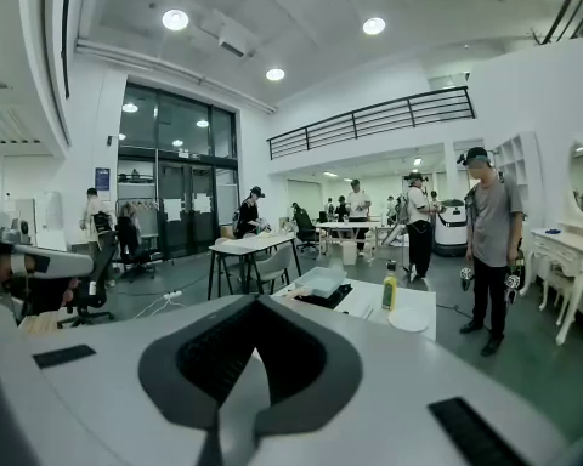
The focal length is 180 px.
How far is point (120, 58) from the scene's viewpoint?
6.269 feet

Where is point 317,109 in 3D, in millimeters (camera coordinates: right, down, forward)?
(988, -3989, 5277)

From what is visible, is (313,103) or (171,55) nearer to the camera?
(171,55)

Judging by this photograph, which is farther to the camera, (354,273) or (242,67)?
(242,67)

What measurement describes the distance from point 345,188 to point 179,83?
752.6cm

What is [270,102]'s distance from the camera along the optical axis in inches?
239.31

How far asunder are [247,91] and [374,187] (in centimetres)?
658.1

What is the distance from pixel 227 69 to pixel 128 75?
3.06m

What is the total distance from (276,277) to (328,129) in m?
5.03

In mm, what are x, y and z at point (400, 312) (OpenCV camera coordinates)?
(464, 342, 734)

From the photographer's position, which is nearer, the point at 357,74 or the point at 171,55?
the point at 171,55

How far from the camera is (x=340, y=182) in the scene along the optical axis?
8.14m

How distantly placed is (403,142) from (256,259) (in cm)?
436.3

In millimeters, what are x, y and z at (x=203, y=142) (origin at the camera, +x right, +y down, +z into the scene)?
(-2637, -2735, 4732)

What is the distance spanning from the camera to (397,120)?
4.02 meters

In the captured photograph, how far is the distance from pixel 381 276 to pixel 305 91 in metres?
6.18

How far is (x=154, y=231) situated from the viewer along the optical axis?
12.180 ft

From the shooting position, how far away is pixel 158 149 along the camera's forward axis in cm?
359.1

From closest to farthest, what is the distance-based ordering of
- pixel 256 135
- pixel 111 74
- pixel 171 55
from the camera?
pixel 111 74, pixel 171 55, pixel 256 135

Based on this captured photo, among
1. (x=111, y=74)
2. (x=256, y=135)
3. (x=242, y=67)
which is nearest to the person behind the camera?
(x=111, y=74)

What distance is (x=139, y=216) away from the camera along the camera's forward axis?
10.991ft

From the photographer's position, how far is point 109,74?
6.481 ft

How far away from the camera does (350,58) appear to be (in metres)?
4.09
